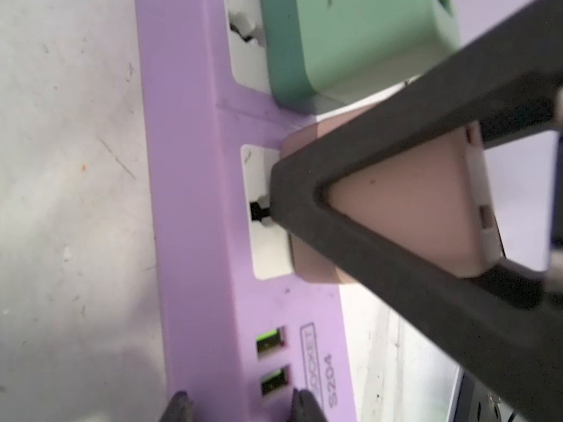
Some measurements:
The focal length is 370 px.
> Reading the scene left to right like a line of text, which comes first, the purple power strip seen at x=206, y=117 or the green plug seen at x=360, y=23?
The purple power strip
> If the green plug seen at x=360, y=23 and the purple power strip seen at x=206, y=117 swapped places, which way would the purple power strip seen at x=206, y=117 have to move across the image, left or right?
Right
